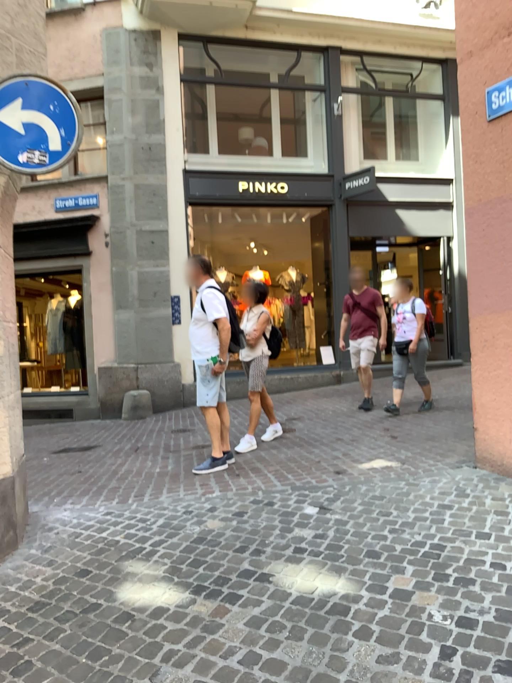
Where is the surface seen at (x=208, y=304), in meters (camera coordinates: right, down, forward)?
(-0.40, -0.29, 4.72)

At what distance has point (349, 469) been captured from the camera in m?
4.24

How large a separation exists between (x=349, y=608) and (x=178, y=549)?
3.53 feet

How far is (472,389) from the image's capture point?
4059 millimetres

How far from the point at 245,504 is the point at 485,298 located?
2109 mm

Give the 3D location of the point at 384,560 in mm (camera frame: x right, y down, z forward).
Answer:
(619, 1076, 2793)

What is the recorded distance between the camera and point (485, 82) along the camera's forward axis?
378 centimetres

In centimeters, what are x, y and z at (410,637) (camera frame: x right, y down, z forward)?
(59, 115, 220)

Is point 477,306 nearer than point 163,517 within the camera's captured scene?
No

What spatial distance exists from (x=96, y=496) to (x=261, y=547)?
1.61 meters

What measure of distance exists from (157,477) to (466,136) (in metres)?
3.35

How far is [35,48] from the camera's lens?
3771mm

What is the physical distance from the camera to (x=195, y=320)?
477cm

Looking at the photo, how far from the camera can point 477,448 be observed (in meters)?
4.04

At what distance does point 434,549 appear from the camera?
2.85 m

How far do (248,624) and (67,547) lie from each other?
4.56 feet

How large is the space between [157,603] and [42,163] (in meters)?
2.42

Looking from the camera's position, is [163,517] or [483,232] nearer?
[163,517]

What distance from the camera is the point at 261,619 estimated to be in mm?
2424

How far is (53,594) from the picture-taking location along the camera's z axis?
109 inches
